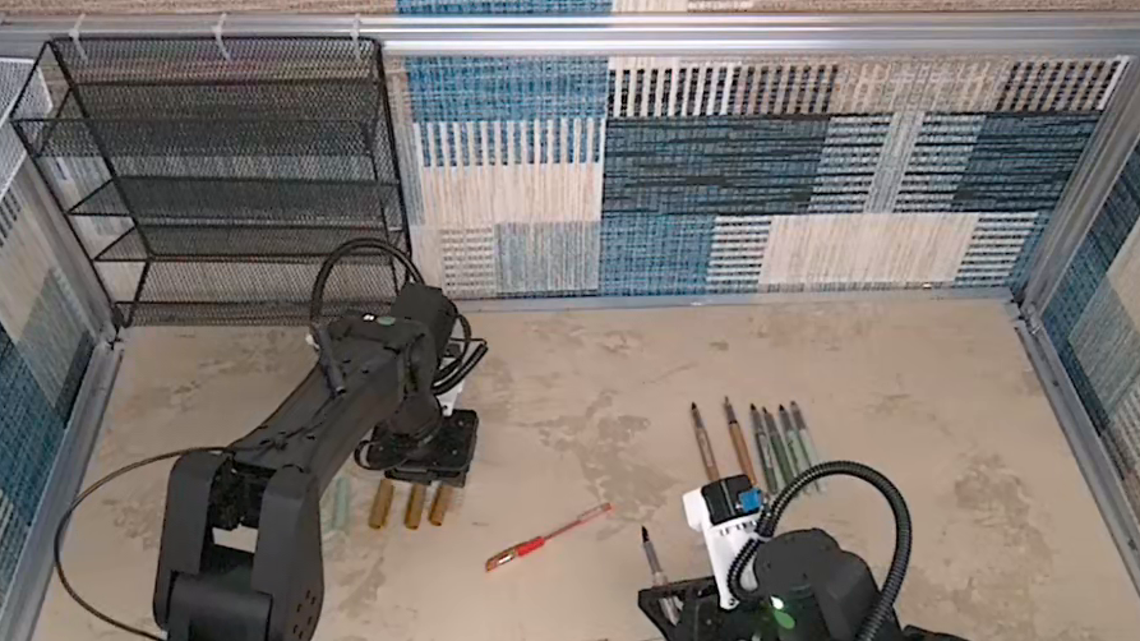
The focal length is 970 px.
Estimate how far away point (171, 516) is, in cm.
60.8
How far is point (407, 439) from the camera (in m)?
0.885
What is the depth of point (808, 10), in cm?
96.5
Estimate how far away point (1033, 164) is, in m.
1.116
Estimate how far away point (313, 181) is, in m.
1.121
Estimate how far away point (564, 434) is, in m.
1.098
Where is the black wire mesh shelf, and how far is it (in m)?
(264, 175), 1.114 m
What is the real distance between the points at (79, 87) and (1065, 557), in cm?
111.0
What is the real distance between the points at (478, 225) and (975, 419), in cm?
62.4
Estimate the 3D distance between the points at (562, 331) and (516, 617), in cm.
38.9
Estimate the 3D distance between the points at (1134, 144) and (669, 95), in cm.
51.0
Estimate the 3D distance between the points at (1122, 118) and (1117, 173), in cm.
7.5
